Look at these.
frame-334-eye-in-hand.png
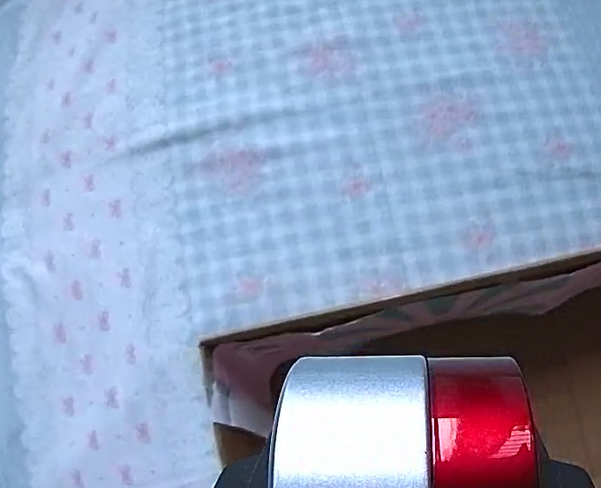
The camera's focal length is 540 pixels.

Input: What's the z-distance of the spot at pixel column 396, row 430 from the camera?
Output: Around 79 millimetres
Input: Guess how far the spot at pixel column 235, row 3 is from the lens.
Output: Around 474 millimetres
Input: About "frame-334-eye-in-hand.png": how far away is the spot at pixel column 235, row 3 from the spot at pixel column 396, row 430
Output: Around 475 millimetres
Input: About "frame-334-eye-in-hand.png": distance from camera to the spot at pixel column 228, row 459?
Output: Around 287 millimetres
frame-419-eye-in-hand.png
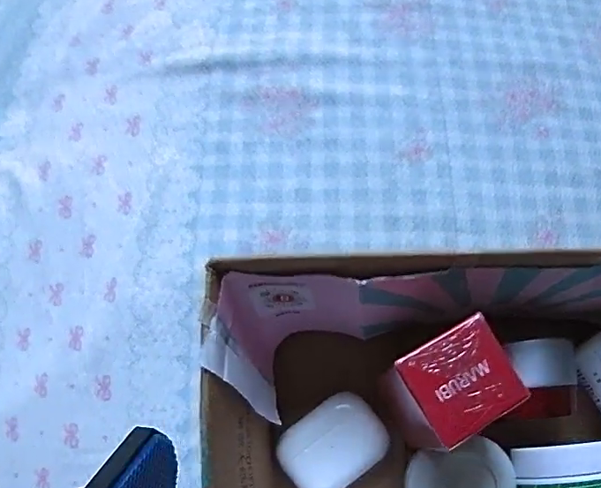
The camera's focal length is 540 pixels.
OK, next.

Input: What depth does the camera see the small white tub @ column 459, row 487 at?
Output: Around 237 millimetres
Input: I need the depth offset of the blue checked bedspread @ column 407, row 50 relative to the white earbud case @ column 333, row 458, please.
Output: Around 106 millimetres
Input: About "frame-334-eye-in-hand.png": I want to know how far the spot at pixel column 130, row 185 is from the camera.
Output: Around 444 millimetres
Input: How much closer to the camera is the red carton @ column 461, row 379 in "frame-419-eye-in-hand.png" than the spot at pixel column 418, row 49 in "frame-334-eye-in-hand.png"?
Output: 232 millimetres
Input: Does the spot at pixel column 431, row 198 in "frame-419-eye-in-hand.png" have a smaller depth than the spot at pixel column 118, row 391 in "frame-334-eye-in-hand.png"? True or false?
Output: True
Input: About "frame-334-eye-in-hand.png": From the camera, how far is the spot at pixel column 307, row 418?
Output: Around 83 millimetres
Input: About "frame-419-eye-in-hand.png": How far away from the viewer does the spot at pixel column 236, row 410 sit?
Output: Around 242 millimetres
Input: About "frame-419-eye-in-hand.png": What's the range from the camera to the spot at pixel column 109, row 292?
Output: Around 335 millimetres
